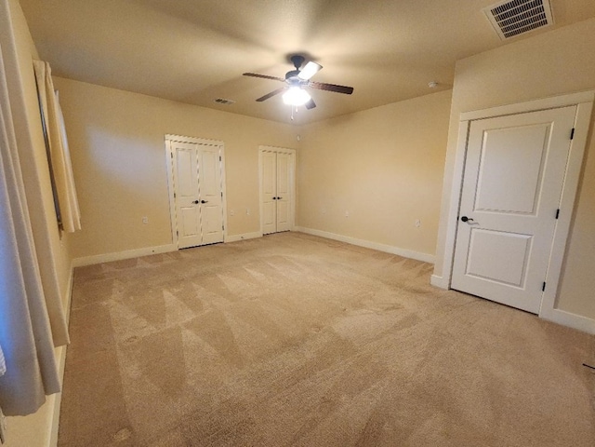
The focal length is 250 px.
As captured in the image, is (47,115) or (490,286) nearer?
(47,115)

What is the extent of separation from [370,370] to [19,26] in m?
3.80

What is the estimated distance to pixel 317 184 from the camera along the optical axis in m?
6.25

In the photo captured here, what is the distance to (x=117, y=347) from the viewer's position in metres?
2.07

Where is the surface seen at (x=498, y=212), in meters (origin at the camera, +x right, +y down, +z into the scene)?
(2.22, -0.12, 2.79)

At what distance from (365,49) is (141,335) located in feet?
11.7

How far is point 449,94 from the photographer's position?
3.88 meters

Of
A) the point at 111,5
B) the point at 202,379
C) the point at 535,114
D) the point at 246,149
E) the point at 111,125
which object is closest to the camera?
the point at 202,379

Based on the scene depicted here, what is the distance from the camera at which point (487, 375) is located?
5.95ft

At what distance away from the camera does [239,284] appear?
3320mm

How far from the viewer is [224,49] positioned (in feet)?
9.00

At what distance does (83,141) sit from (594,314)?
6475 mm

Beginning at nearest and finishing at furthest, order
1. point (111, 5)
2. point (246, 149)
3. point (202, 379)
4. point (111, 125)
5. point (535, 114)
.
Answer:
1. point (202, 379)
2. point (111, 5)
3. point (535, 114)
4. point (111, 125)
5. point (246, 149)

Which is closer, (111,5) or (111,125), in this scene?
(111,5)

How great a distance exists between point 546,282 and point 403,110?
10.7ft

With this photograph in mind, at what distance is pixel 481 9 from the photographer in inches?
81.0

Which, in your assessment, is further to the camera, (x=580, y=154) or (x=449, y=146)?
(x=449, y=146)

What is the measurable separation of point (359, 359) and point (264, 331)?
854 millimetres

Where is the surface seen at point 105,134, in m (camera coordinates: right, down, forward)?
(-3.01, -1.39, 3.97)

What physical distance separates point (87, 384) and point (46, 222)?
1409mm

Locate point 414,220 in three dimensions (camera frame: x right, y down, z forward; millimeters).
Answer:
(2078, -58, 4504)

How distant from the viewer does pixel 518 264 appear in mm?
2719

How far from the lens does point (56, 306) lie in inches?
40.7
